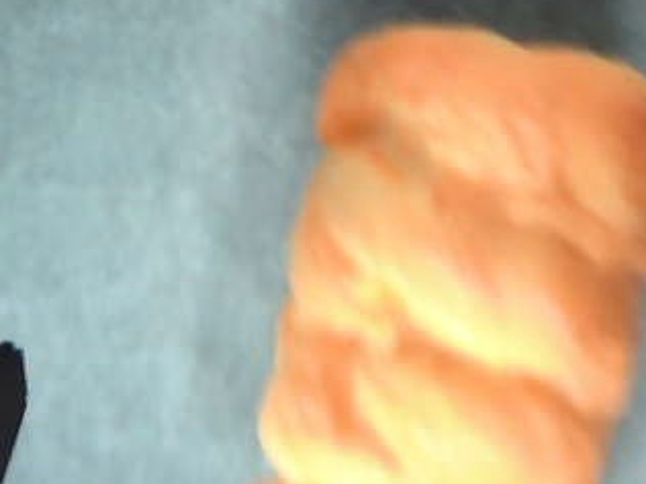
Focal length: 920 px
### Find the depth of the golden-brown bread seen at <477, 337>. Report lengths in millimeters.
127mm.

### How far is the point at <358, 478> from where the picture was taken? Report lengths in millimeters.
133mm.

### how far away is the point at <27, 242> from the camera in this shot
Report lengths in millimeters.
198mm.

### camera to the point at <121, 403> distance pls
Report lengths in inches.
7.9in.

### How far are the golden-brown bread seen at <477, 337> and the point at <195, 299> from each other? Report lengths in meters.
0.078m.

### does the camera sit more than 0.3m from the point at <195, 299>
Nope.

